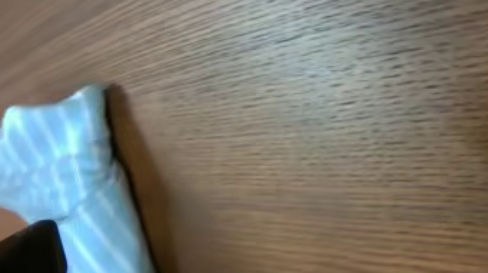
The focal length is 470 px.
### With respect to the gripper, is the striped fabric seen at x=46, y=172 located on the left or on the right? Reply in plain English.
Pretty sure it's left.

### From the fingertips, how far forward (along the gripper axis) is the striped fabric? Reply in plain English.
0.111 metres in the pointing direction.

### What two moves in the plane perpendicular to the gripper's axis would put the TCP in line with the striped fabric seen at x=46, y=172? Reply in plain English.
Shift 0.122 metres to the left and 0.064 metres down.

